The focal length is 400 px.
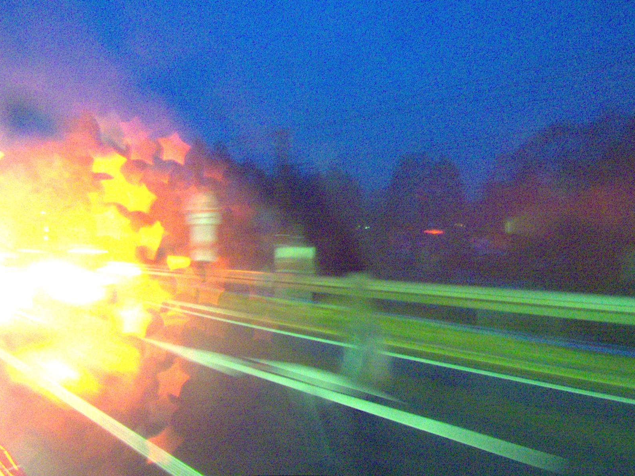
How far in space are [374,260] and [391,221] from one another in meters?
3.61

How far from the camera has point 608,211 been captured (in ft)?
130

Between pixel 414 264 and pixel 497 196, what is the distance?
27496mm

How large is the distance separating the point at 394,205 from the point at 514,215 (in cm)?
2326

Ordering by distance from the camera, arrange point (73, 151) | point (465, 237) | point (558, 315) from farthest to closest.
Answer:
1. point (73, 151)
2. point (465, 237)
3. point (558, 315)

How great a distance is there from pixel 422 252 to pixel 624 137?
30377mm

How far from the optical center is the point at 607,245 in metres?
37.3

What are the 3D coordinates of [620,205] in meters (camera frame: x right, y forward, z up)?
(28.31, 38.80, 2.94)

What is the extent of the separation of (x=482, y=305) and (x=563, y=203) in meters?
43.1

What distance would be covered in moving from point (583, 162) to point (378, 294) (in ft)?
134

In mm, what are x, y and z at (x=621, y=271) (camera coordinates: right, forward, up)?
(28252, 38689, -3085)

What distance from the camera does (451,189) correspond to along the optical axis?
19.7m

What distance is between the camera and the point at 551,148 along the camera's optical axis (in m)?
41.8

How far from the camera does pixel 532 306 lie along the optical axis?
201 inches

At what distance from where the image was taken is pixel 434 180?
65.8 ft

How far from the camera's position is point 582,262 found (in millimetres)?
40530

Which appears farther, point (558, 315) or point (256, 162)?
point (256, 162)

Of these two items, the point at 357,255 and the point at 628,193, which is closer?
the point at 357,255

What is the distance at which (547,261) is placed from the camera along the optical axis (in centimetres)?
3884

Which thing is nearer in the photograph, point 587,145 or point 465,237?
point 465,237

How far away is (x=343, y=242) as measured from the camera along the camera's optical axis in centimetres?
2648

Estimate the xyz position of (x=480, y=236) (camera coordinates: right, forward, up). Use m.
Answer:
(7.38, 18.41, 0.08)

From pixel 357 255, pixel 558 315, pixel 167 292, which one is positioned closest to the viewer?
pixel 558 315
